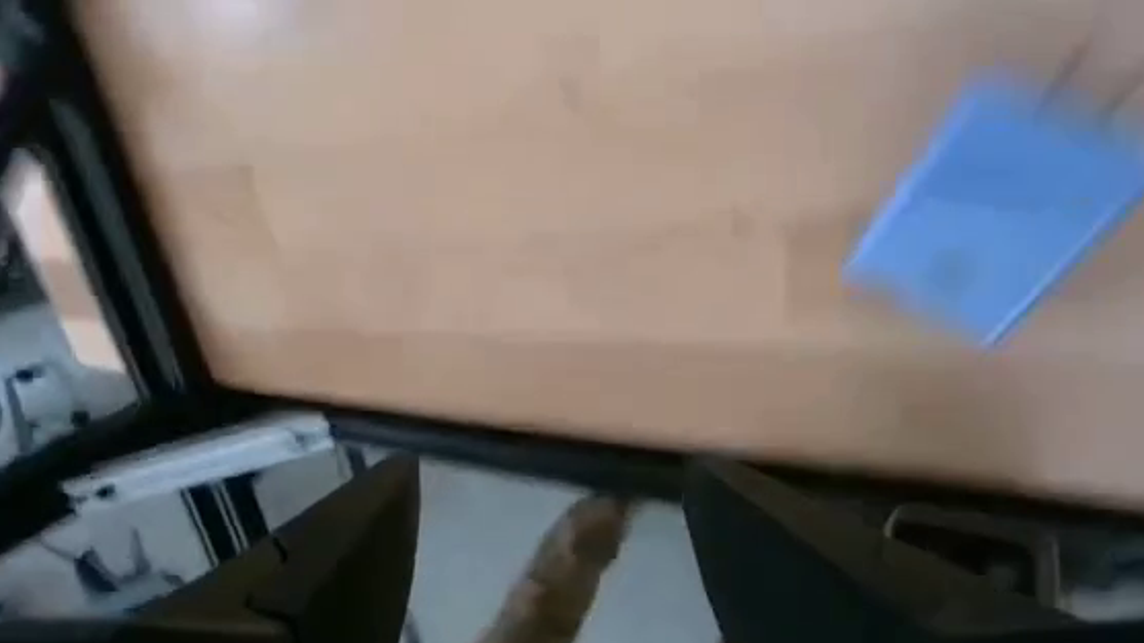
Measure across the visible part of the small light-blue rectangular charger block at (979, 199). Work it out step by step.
True span: about 4.2 cm
Opposite edges: (921, 159), (1071, 264)
Span in the image = sqrt((1071 - 921)^2 + (264 - 159)^2) = 183 px
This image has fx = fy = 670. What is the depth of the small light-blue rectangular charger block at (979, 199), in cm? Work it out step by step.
Depth = focal length * true span / span in the image = 670 * 4.2 / 183 = 15.4 cm
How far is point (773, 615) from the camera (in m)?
0.079
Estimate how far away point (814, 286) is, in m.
0.221
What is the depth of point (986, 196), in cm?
16.2
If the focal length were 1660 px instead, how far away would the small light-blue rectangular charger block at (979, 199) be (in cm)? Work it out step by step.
Depth = focal length * true span / span in the image = 1660 * 4.2 / 183 = 38.1 cm
